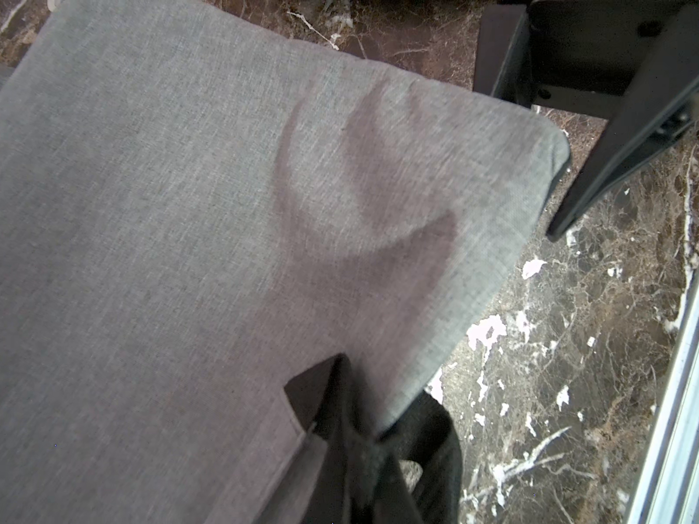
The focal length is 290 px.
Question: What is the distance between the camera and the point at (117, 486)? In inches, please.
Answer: 5.5

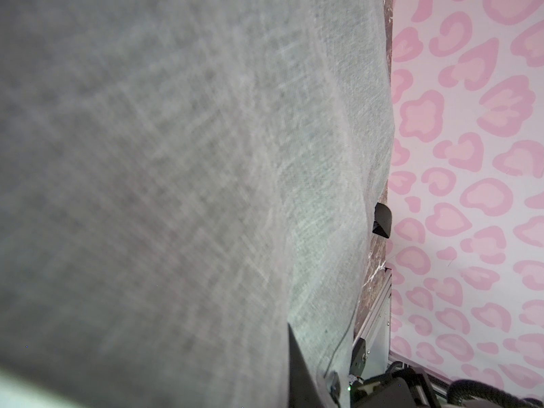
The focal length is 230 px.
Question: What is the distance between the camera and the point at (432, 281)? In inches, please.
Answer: 22.3

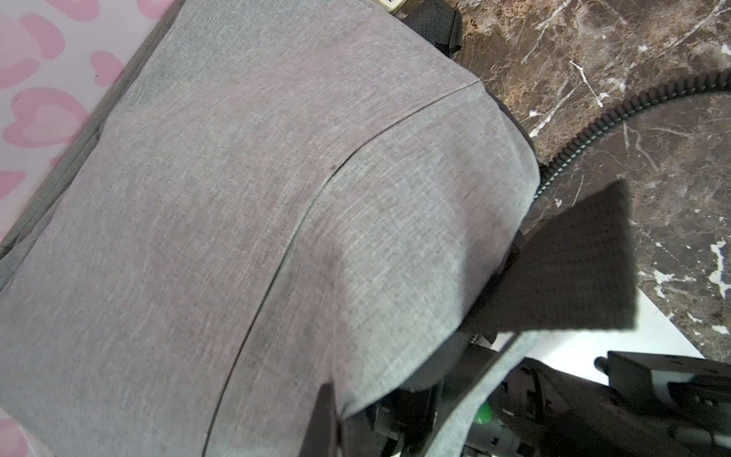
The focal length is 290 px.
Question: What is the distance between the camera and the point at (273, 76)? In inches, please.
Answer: 7.5

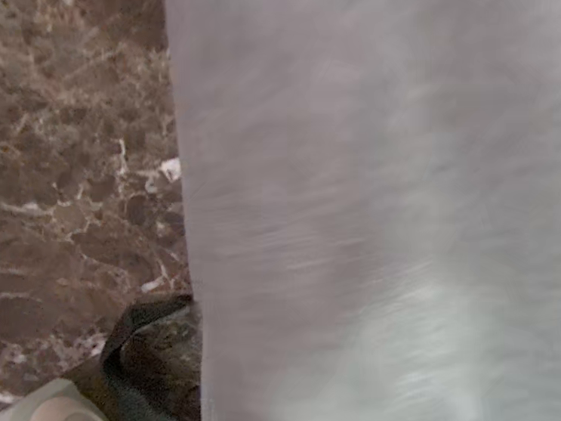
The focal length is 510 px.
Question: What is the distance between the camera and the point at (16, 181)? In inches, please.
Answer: 10.6

